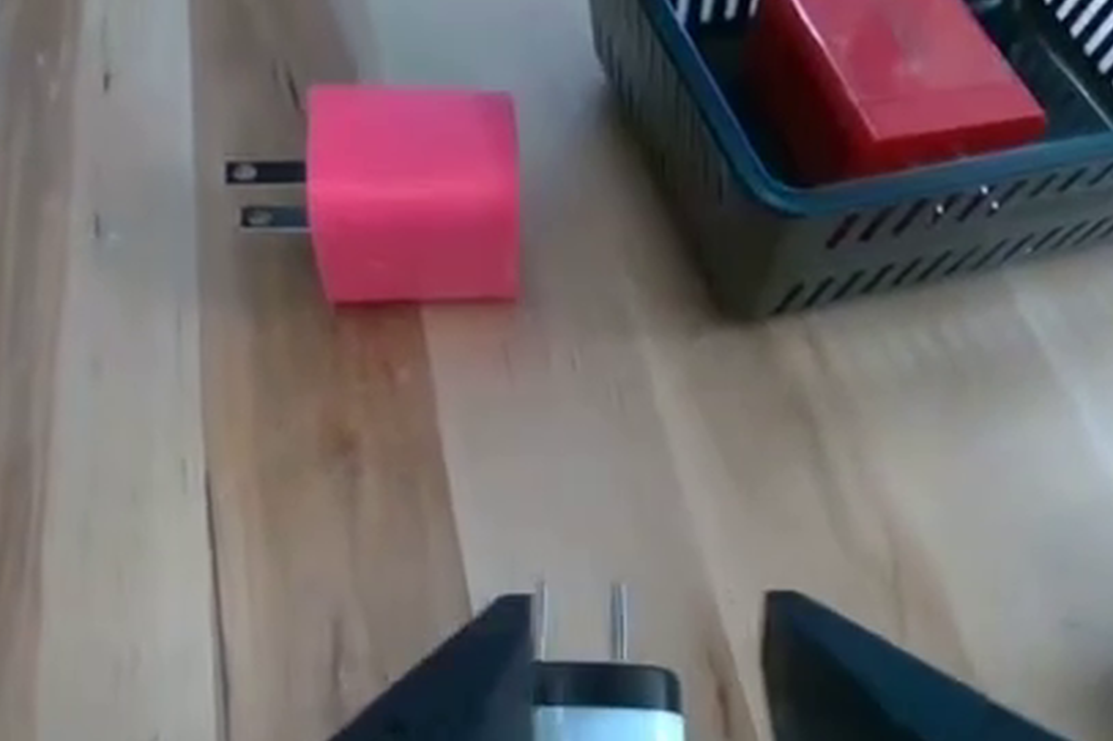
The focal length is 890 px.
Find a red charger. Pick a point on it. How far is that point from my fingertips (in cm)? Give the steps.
Where the fingertips would meet: pixel (666, 627), depth ≈ 10.9 cm
Red charger: pixel (895, 91), depth ≈ 18.7 cm
Ahead = object depth − fingertip depth = 18.7 − 10.9 = 7.8 cm
Right of the fingertips ≈ 5.6 cm
Down from the fingertips ≈ -10.0 cm
Total distance = √(ahead² + right² + down²) = √(7.8² + 5.6² + (-10.0)²) = 13.9 cm
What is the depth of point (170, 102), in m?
0.205
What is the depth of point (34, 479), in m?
0.160
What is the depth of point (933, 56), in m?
0.193
